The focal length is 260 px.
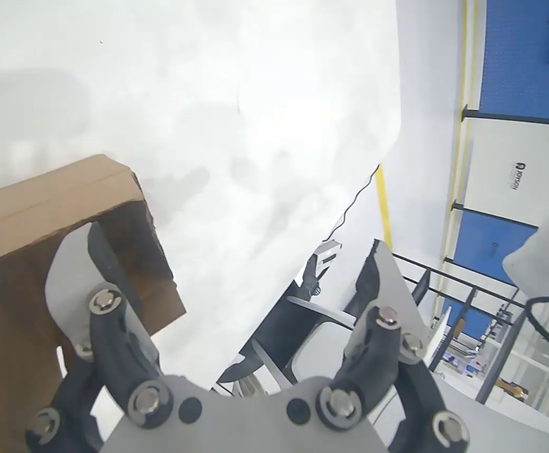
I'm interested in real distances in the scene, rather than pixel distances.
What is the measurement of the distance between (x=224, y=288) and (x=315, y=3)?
0.36 metres

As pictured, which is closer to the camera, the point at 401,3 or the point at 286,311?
the point at 286,311

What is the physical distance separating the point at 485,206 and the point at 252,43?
4.35 meters

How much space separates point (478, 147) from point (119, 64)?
12.816 ft

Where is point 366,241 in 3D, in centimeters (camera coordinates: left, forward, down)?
(-76.1, 217.9, 12.6)

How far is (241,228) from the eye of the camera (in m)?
0.32

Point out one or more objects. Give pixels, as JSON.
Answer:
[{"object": "carton", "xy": [27, 234]}]

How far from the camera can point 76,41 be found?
149mm

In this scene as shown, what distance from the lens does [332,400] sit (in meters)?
0.06

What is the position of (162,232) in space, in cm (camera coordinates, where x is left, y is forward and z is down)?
(11.1, 24.2, 0.5)

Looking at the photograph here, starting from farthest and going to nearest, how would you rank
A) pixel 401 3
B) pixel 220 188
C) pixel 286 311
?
pixel 401 3 > pixel 286 311 > pixel 220 188

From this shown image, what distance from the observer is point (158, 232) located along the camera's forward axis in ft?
0.78

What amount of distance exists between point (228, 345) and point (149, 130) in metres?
0.32

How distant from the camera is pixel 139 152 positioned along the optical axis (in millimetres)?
203

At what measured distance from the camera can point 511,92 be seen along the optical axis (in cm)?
243.1

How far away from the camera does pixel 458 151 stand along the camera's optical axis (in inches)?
122.51

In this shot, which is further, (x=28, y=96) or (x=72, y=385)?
(x=28, y=96)

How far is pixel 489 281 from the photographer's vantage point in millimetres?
4140
